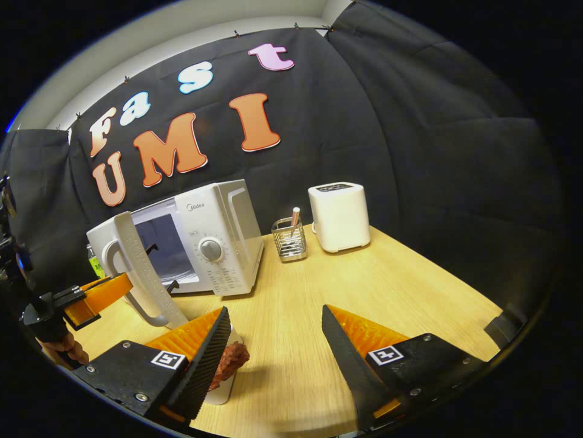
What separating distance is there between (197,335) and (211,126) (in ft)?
2.756

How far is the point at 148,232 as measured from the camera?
0.559 metres

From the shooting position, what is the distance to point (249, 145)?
72.5 centimetres

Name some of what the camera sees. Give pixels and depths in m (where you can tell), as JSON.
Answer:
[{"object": "white dish", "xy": [218, 392]}, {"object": "handle", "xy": [112, 271], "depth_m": 0.147}, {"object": "wire utensil holder", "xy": [289, 240]}, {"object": "white microwave", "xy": [231, 234], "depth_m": 0.333}, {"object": "white toaster", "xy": [340, 216], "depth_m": 0.430}]

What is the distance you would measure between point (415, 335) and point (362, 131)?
33.11 inches

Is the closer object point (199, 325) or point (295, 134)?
point (199, 325)

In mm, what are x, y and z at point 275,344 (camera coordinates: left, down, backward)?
(18, 198, -220)

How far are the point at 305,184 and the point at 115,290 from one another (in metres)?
0.740

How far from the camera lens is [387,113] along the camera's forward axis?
67.5cm

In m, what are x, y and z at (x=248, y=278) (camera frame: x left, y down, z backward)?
(0.083, 0.133, -0.362)

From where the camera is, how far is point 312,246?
21.27 inches

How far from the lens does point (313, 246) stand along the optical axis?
1.785 ft

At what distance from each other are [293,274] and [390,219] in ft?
2.120

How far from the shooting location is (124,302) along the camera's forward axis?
0.379 metres

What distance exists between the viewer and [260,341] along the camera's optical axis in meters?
0.229

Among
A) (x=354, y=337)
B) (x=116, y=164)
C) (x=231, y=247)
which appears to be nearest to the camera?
(x=354, y=337)

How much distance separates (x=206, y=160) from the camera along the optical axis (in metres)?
0.721

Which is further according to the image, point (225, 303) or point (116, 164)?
point (116, 164)
